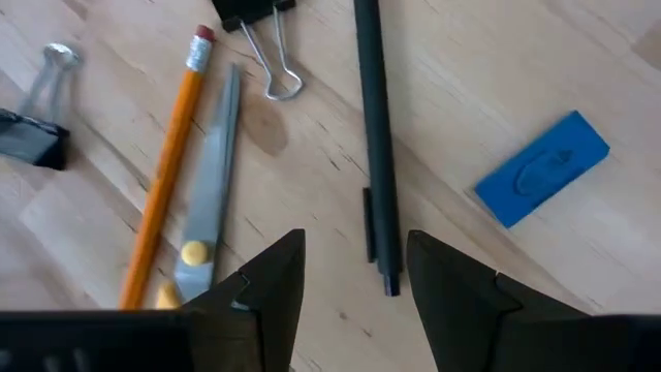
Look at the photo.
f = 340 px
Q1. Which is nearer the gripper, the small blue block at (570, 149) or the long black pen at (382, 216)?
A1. That would be the long black pen.

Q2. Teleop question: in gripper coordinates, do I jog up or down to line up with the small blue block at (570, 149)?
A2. It's up in the gripper's frame.

